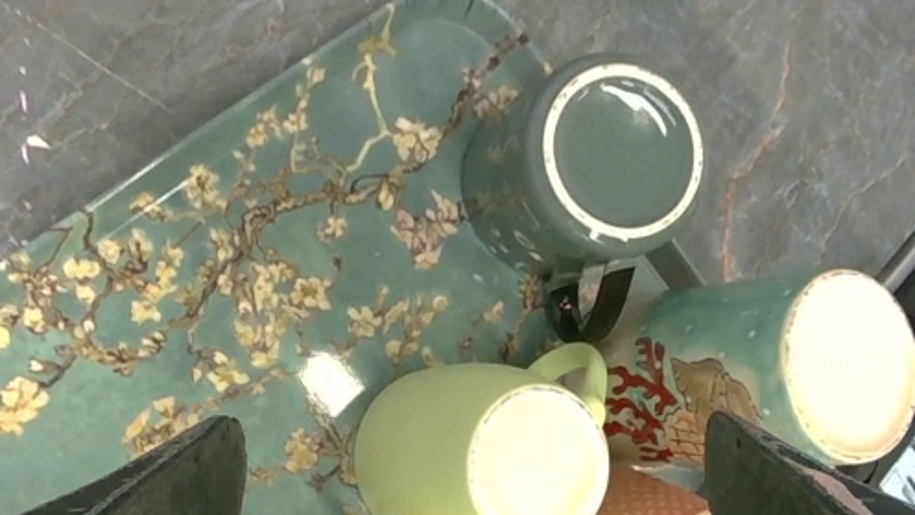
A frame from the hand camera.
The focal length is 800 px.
Between the teal blossom-patterned tray seen at [275, 274] and the green mug seen at [482, 456], the one closer to the gripper's fingertips is the green mug.
Relative to the teal blossom-patterned tray seen at [275, 274], the teal coral-print mug seen at [786, 351] is on the right in the image.
The teal coral-print mug seen at [786, 351] is the target; the vertical direction the green mug seen at [482, 456] needs to travel in the image is up.
